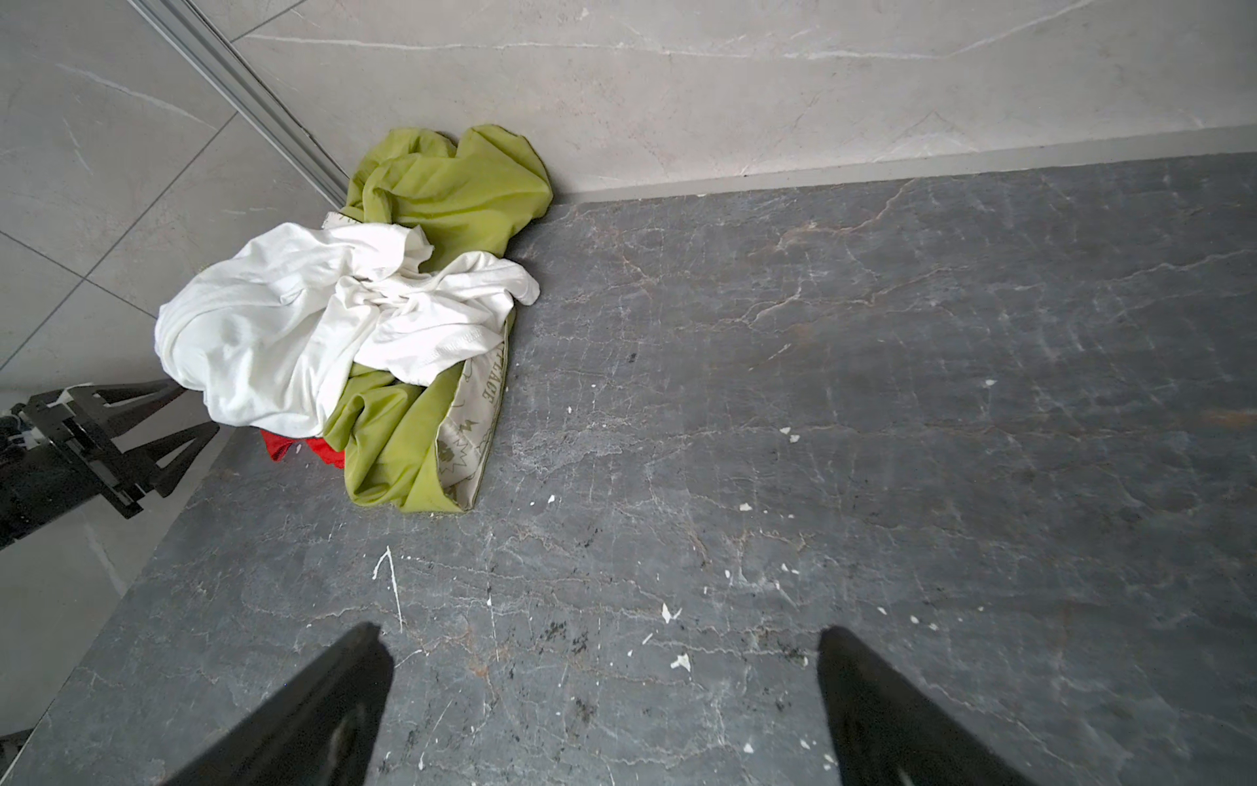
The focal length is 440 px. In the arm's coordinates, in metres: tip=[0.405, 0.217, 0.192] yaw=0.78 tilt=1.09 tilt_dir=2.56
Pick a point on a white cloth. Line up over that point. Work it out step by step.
White cloth: at (316, 301)
Going straight down, the gripper lands at: (725, 679)
Gap right in the picture ~ -0.318 m
Gap up in the picture ~ 0.290 m
Picture right, in the arm's axes = (cos(yaw), sin(yaw)) = (cos(0.78), sin(0.78)) = (0.711, 0.703)
Picture up, in the arm's axes = (-sin(yaw), cos(yaw)) = (-0.703, 0.711)
Move = gap right * picture right + gap up * picture up = -0.318 * (0.711, 0.703) + 0.290 * (-0.703, 0.711) = (-0.430, -0.017) m
New position = tip + move = (0.405, 0.217) + (-0.430, -0.017) = (-0.025, 0.200) m
Length of the move = sqrt((-0.430)**2 + (-0.017)**2) = 0.430 m
Lined up already (within 0.02 m)? 0.430 >= 0.02, so no
